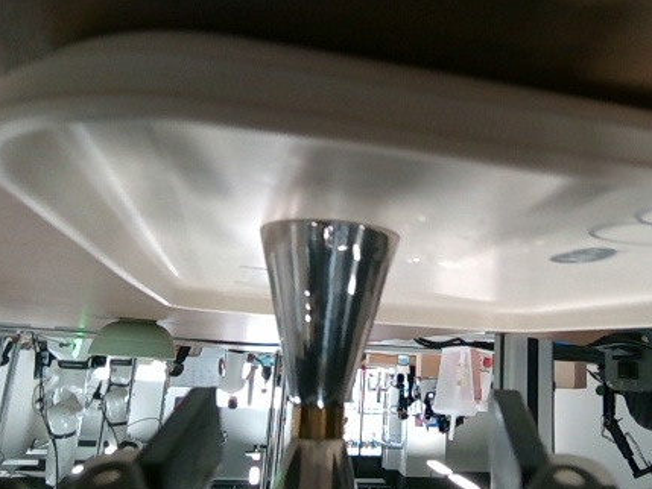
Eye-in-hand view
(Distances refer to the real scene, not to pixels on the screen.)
[request] Between the point at (525, 125) and the point at (96, 173), how far is it? Roughly is fine. Write numbers in words.
[reply] eight centimetres
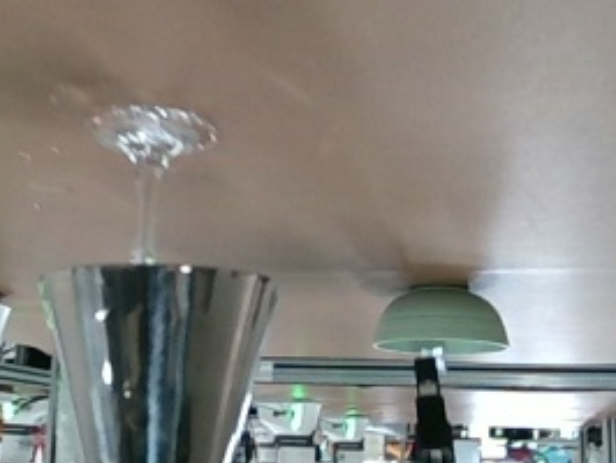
[request] Between the point at (274, 65) and the point at (311, 302), how far is it? Roughly is fine. Write numbers in words.
[reply] sixty-four centimetres
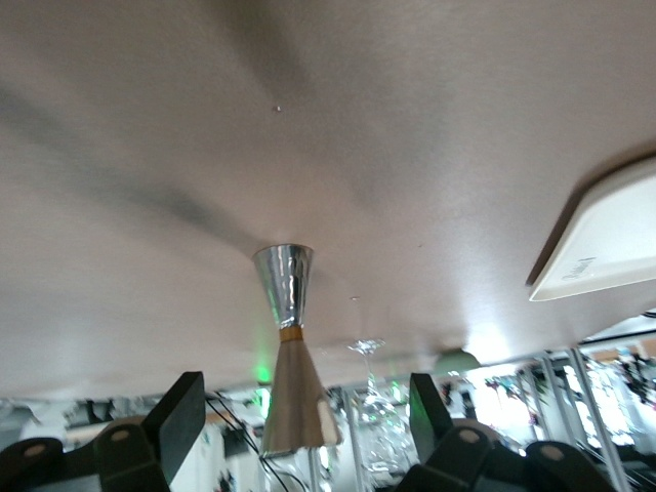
[request] Between the point at (408, 35) and the point at (25, 236), how far is it? Roughly is fine. Write numbers in words.
[reply] nineteen centimetres
